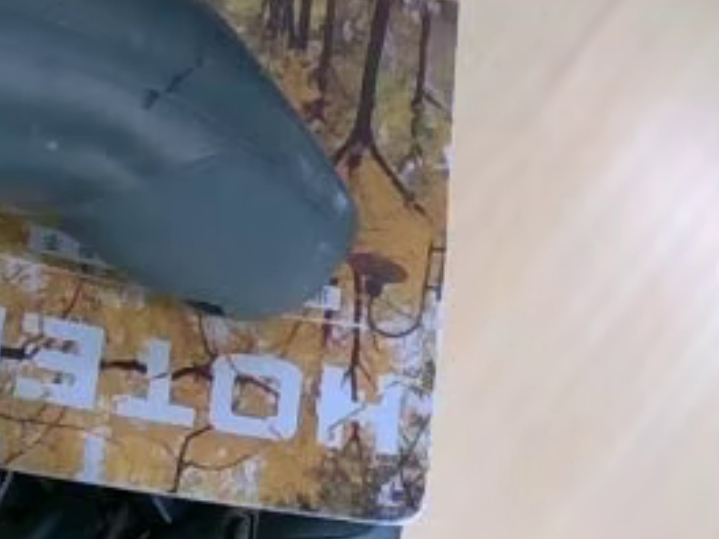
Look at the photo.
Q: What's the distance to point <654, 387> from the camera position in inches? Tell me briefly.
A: Depth: 16.4 inches.
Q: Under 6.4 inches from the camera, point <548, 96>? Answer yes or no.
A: No
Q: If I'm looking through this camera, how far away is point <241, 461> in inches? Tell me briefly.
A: Point <241, 461> sits about 4.8 inches away.
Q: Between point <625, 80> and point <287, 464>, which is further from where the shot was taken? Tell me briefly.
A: Point <625, 80>, I'd say.
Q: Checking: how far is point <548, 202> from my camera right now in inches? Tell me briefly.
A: Somewhere near 14.0 inches.
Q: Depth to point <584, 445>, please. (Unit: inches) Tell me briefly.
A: It's 15.9 inches away.
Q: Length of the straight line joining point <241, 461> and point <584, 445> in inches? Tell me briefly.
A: I get 11.8 inches.
